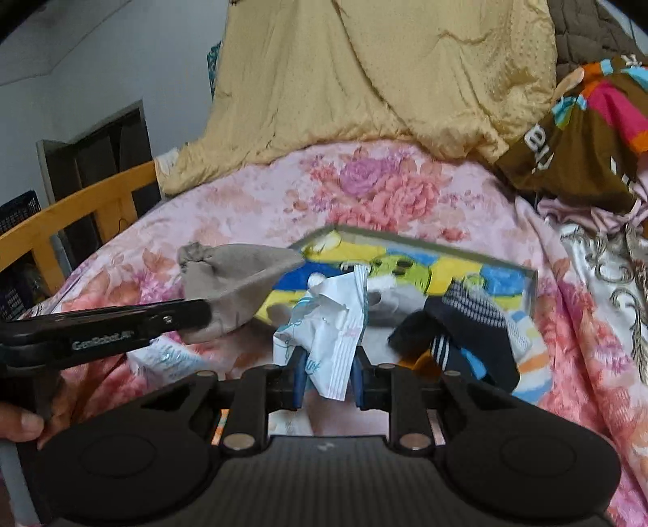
What's the camera's distance to the spot at [436, 200] (millimetres)? Leave out the unit.
582
Camera-to-spot at [459, 361] range (millimetres)? Leave out the unit.
183
how far the spot at [254, 56] from the spot at [436, 200]
I need it in millimetres. Leave out the unit.
924
Please give distance of the spot at [194, 47] from the spot at [459, 361]. I need it in millimetres. Leave out the unit.
1607
the depth at the spot at [495, 253] (millimetres)? Leave out the unit.
442
